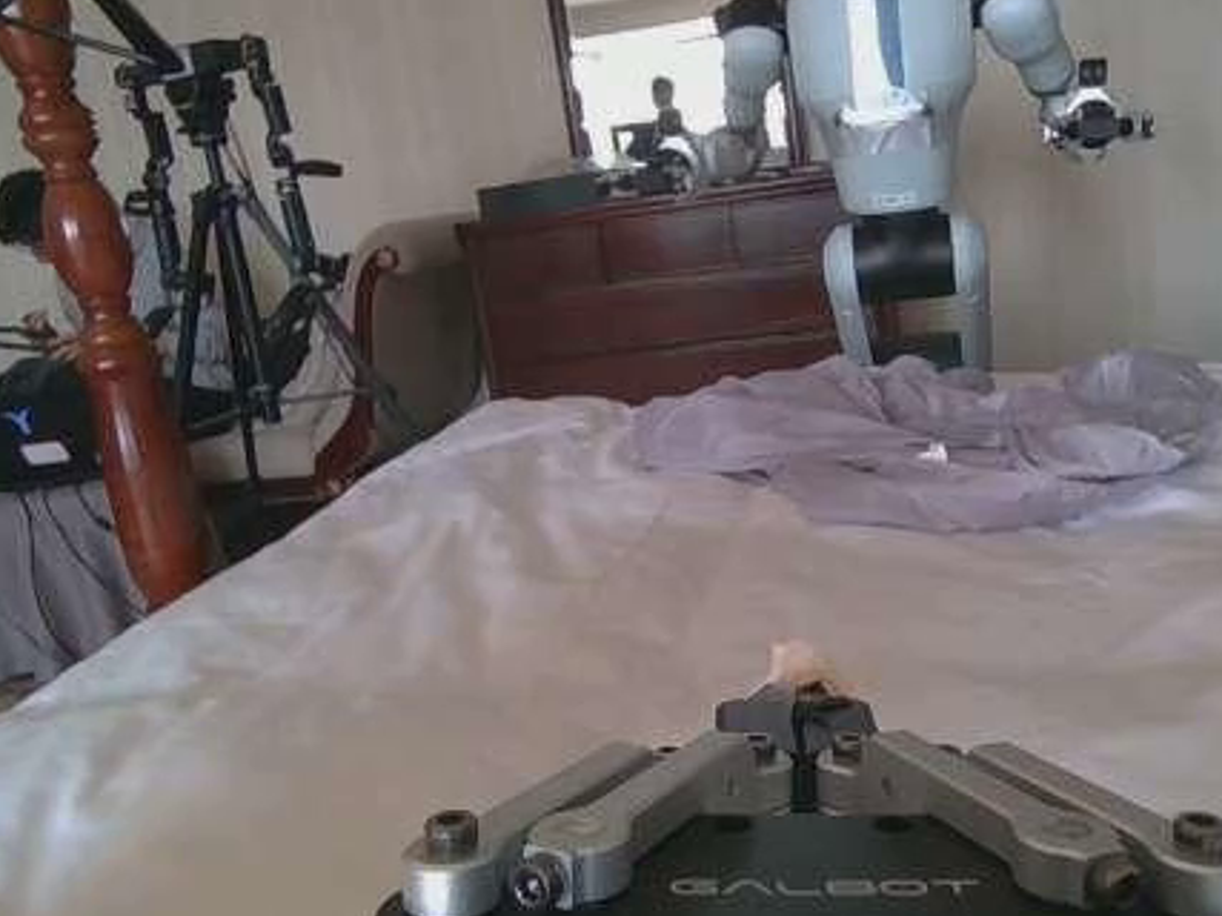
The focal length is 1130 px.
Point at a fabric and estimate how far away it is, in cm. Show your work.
Location: (905, 445)
Edge pixels: (639, 450), (1209, 439)
Apparent size = sqrt((1209 - 639)**2 + (450 - 439)**2) = 570 px
Actual size ~ 57.2 cm
Distance from the camera = focal length * actual size / apparent size = 1130 * 57.2 / 570 = 113.4 cm
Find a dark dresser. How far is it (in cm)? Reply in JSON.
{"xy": [619, 296], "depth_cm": 306.6}
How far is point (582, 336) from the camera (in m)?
3.112
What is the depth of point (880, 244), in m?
1.867
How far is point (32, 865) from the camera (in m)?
0.577
